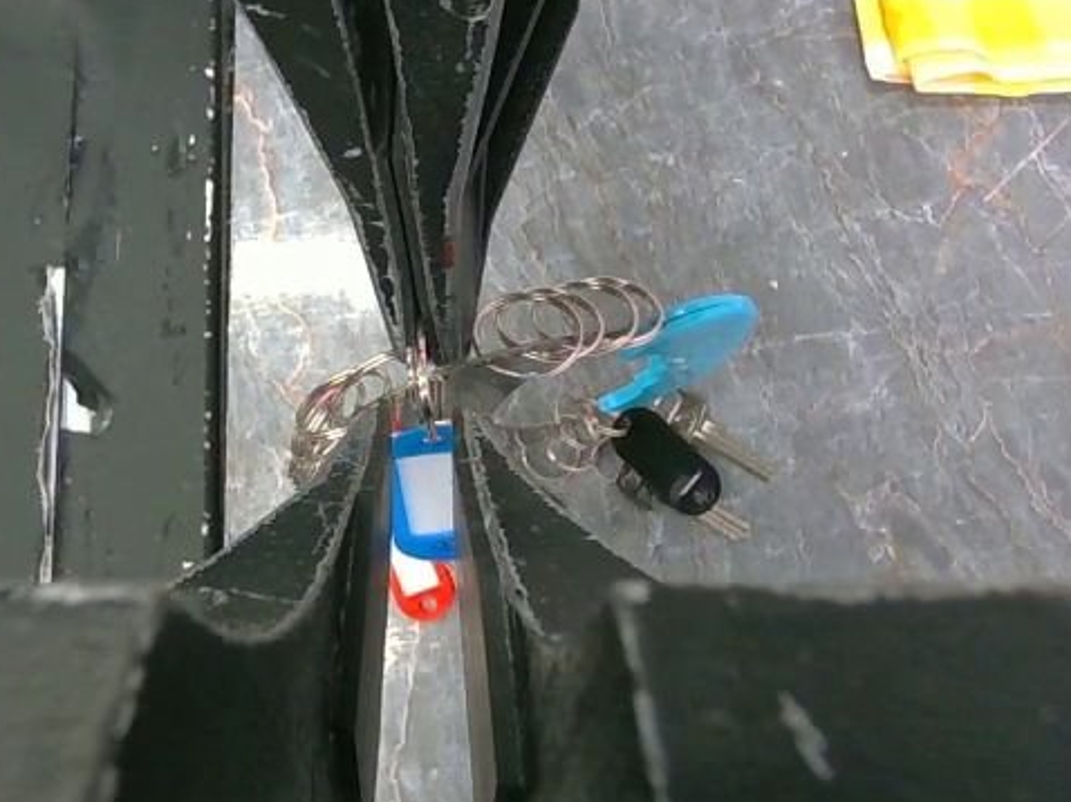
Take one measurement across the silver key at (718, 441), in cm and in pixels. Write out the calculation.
Physical size ~ 4.1 cm
Endpoints: (677, 402), (759, 479)
Size in the image = sqrt((759 - 677)**2 + (479 - 402)**2) = 112 px
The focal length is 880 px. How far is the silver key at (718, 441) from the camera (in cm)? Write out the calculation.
Distance = focal length * physical size / size in the image = 880 * 4.1 / 112 = 32.2 cm
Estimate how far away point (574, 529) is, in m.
0.097
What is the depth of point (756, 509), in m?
0.328
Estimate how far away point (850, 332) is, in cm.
33.8
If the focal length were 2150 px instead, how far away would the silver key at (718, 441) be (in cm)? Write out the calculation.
Distance = focal length * physical size / size in the image = 2150 * 4.1 / 112 = 78.7 cm
